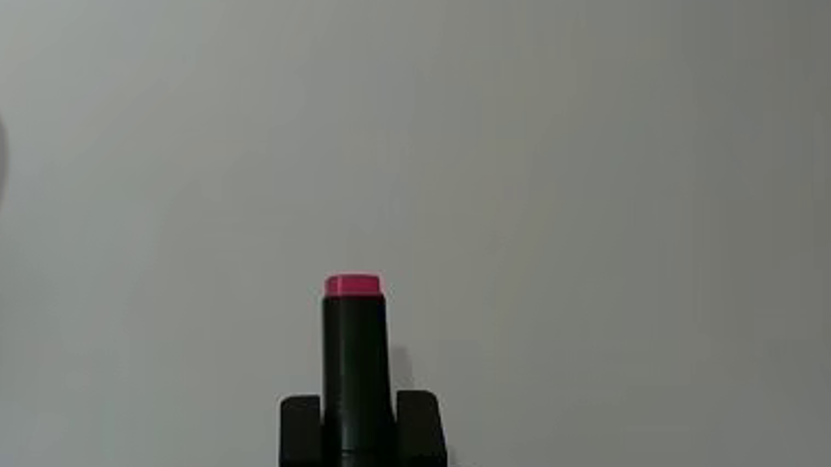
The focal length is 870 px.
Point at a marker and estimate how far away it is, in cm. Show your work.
Location: (358, 422)
Endpoints: (322, 436), (393, 433)
Size in pixels = sqrt((393 - 322)^2 + (436 - 433)^2) = 71 px
Physical size: about 1.3 cm
Depth = focal length * physical size / size in pixels = 870 * 1.3 / 71 = 15.9 cm
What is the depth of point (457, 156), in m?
0.30
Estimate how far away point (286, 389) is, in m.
0.26
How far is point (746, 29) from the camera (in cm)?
33.7
